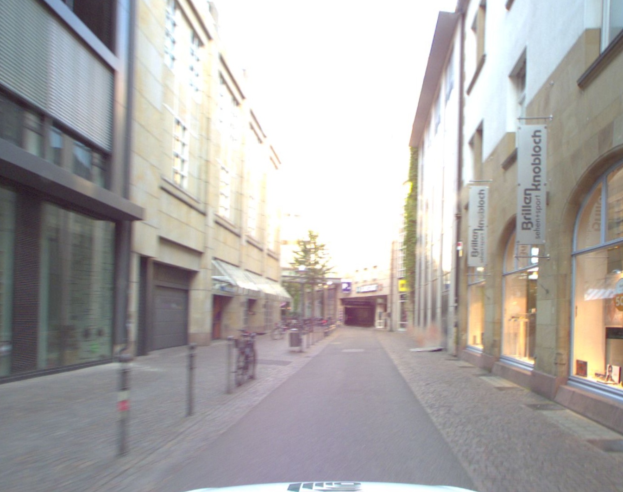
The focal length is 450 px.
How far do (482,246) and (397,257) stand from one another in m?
26.7

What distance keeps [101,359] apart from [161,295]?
5268 mm

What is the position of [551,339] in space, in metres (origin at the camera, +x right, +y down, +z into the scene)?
(4.23, 1.65, 7.73)

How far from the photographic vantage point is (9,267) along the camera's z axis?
28.5ft

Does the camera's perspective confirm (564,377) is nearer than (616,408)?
No

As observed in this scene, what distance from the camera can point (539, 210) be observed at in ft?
27.1

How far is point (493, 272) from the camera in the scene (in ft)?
38.2

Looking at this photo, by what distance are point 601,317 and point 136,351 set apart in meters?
11.8

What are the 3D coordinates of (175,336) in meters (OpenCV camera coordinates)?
(-5.39, 3.57, 17.56)

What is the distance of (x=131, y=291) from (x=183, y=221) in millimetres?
4928

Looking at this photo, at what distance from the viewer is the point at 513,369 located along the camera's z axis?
9.63m

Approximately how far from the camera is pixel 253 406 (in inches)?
284

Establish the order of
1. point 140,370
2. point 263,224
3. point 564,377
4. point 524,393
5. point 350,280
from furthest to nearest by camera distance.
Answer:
point 350,280 → point 263,224 → point 140,370 → point 524,393 → point 564,377

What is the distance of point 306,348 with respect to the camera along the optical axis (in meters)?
19.7

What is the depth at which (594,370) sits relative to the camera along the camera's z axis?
735 cm

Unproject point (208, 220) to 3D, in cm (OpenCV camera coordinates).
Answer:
(-435, -98, 1930)

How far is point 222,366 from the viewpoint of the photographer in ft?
40.3

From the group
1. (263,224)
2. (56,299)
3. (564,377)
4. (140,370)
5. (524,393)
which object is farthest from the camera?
(263,224)

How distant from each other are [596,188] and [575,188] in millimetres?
313

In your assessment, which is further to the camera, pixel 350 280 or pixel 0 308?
pixel 350 280

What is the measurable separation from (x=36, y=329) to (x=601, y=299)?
10713 mm

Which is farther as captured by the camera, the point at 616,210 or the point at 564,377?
the point at 616,210

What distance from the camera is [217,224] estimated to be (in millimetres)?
20649
